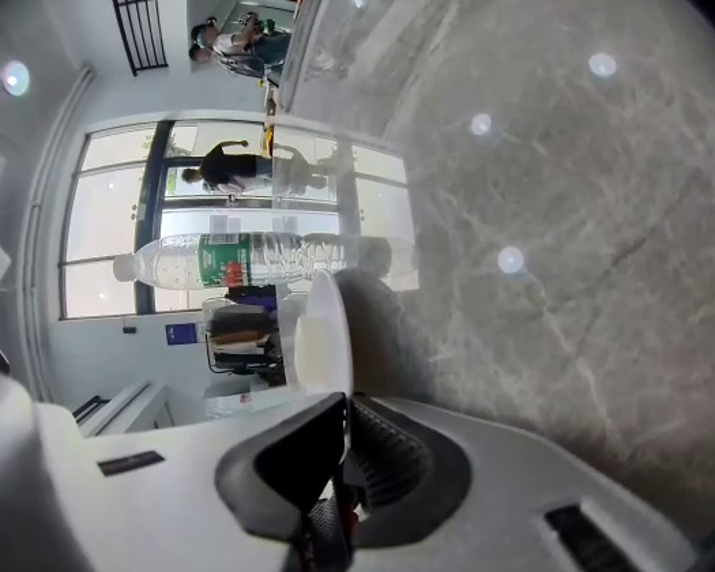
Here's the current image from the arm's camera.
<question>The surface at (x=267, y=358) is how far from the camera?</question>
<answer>272 cm</answer>
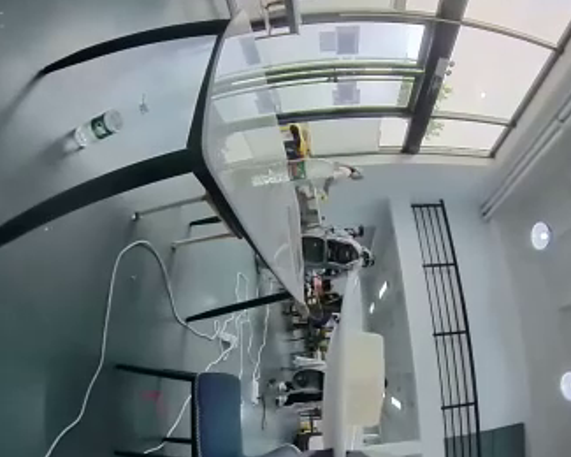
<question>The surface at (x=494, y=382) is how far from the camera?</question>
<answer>395 cm</answer>
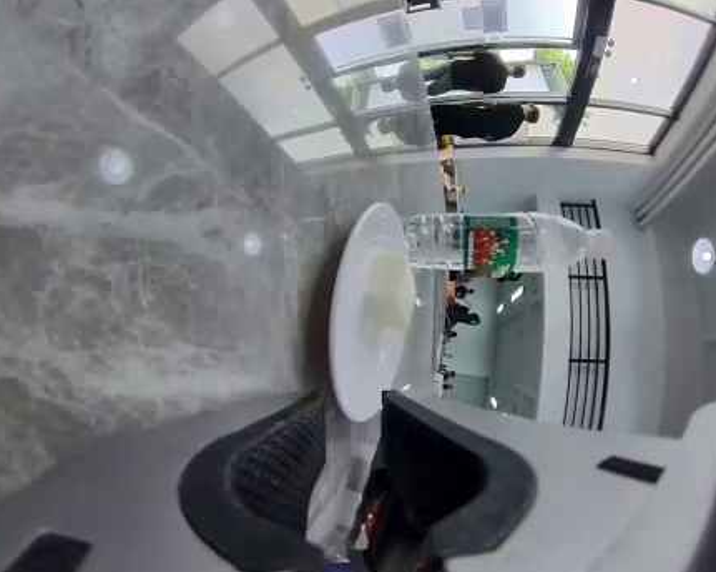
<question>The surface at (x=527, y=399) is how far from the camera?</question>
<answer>441 cm</answer>
